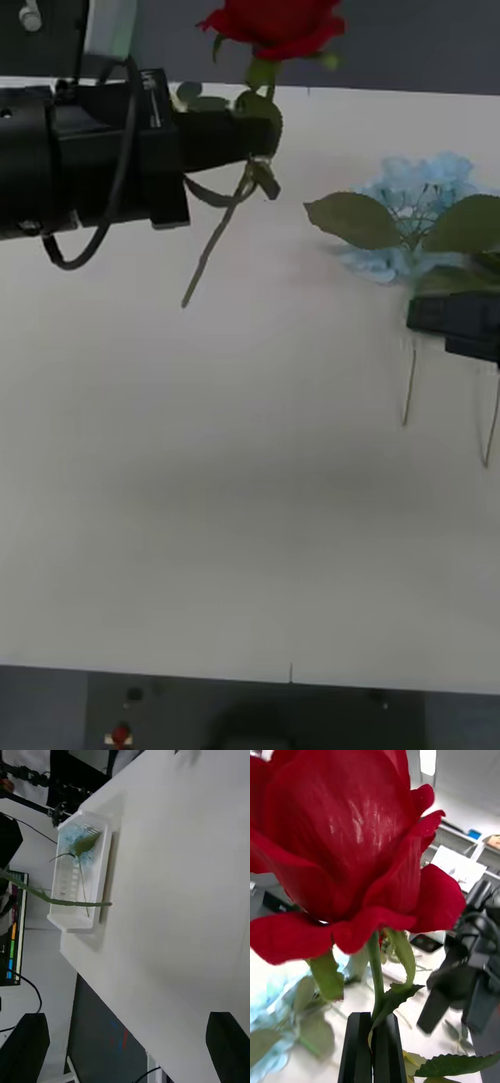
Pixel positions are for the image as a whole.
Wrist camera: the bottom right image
camera depth of the spot at (419, 1010): 626 millimetres
estimated depth of the spot at (448, 780): 4254 millimetres
the spot at (482, 975) depth (from camera): 234 millimetres
shallower of the spot at (273, 1008) and the spot at (485, 759): the spot at (273, 1008)
estimated 3D distance, the spot at (419, 1010) to the spot at (285, 1066): 401 millimetres
the spot at (273, 1008) / the spot at (482, 975) distance: 310 millimetres
the spot at (453, 1046) or the spot at (285, 1066) nearer camera: the spot at (285, 1066)
